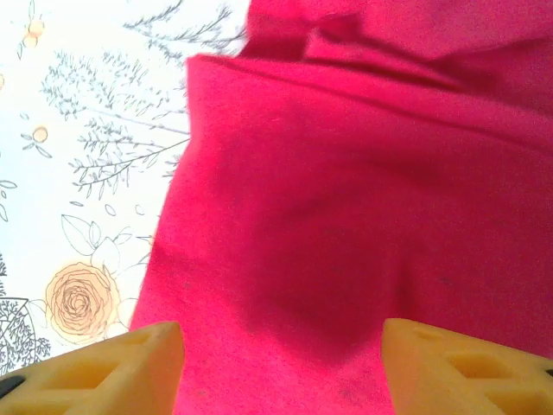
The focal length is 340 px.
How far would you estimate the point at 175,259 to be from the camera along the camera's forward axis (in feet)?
0.440

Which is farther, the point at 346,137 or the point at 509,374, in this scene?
the point at 346,137

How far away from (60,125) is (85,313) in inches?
3.76

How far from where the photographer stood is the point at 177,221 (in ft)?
0.438

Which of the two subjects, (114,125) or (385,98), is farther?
(114,125)

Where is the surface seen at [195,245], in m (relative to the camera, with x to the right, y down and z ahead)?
(-0.033, 0.015, 0.132)

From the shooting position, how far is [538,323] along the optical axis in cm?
10.9

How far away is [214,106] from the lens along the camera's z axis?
4.60 inches

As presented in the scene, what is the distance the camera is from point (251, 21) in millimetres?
157

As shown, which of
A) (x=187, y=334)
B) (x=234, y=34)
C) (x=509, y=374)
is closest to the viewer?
(x=509, y=374)

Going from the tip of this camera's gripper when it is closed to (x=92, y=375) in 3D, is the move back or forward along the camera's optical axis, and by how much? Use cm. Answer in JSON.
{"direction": "back", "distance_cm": 2.2}

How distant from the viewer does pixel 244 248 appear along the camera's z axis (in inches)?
5.03

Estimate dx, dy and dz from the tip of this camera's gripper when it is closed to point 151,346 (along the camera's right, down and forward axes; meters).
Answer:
(-0.030, -0.004, -0.018)

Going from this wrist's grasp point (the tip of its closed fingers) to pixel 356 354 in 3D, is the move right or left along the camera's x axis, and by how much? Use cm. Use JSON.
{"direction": "right", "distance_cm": 2.6}

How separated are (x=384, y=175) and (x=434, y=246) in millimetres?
31

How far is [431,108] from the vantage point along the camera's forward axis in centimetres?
10.5

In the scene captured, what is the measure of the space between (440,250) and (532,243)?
2.8cm

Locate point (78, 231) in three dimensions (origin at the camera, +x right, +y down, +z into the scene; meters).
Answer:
(-0.099, 0.012, 0.166)

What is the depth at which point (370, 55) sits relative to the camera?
11.1cm

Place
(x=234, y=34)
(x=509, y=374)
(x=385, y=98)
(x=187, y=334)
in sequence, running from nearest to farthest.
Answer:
(x=509, y=374)
(x=385, y=98)
(x=187, y=334)
(x=234, y=34)

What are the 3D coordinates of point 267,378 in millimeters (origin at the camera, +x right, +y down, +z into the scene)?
(-4, 61, 120)

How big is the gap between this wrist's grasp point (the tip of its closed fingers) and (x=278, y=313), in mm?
29

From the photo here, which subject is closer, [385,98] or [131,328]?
[385,98]

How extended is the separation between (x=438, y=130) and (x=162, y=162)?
4.71 inches

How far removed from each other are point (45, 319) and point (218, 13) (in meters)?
0.173

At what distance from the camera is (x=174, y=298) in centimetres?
13.4

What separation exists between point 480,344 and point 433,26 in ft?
0.357
